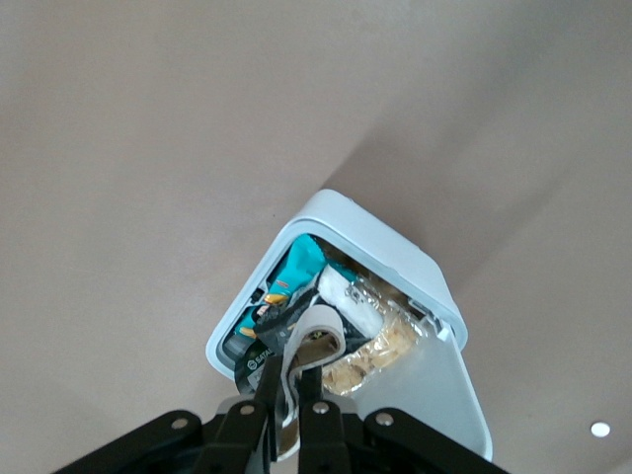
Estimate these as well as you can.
**Question:** Between point (292, 211) and point (438, 85), which is further from where the shot was taken?
**Answer:** Point (292, 211)

**Question:** Between point (437, 227) and point (456, 397), which is further from where the shot was taken?
**Answer:** Point (437, 227)

**Question:** Between point (66, 370) and point (595, 282), which is further from where the shot was taken?
**Answer:** Point (66, 370)

**Question:** How far does point (588, 260) lie from the point of view of this shot?
**Answer:** 0.346 metres

